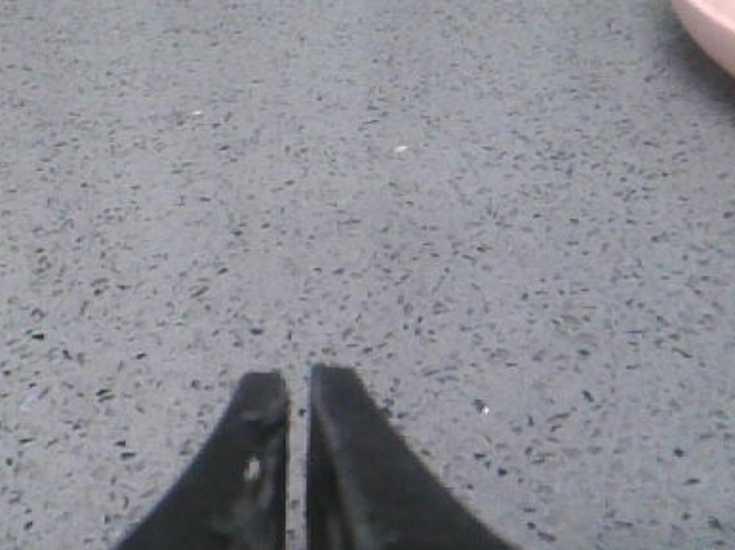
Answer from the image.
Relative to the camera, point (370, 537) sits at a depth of 7.6 centimetres.
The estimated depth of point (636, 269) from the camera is 22.0 centimetres.
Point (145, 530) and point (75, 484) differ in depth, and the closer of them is point (145, 530).
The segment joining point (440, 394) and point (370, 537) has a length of 11.3 centimetres.
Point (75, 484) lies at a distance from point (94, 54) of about 18.6 centimetres.
